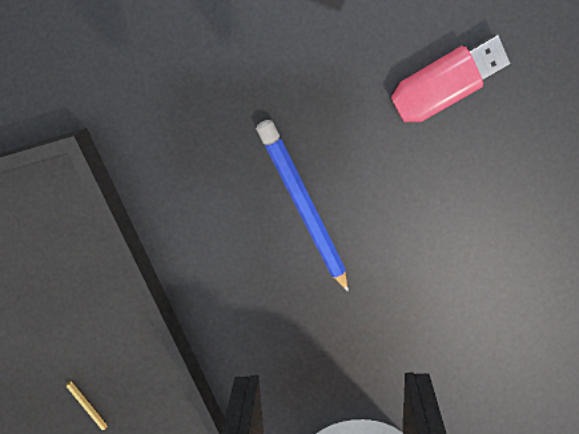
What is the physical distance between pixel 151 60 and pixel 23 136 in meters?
0.062

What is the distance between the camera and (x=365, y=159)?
0.689ft

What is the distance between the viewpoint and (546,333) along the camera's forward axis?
244mm

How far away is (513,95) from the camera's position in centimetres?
19.8

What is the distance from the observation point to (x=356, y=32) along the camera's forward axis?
0.190 m

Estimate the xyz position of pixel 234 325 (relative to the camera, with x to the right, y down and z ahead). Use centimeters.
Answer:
(-2.6, 5.1, 24.5)

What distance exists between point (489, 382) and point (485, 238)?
0.273ft

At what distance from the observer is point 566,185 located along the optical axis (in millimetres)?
212

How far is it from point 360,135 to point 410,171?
27 mm

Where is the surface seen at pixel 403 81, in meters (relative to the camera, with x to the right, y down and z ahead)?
(0.043, -0.051, 0.190)

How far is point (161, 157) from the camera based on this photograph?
0.696ft

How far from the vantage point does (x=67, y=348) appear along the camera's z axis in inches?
9.80

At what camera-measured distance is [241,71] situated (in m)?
0.197
